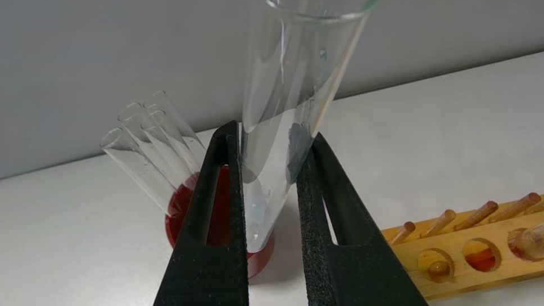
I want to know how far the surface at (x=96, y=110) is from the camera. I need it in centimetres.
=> Roughly 35.6 cm.
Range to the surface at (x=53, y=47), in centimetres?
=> It's 28.0 cm away.
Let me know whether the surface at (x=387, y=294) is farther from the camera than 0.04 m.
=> yes
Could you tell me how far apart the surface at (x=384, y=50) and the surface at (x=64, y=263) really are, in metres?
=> 0.396 m
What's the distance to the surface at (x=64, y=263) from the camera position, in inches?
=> I'd say 14.0 in.
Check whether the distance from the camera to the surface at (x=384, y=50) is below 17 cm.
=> no
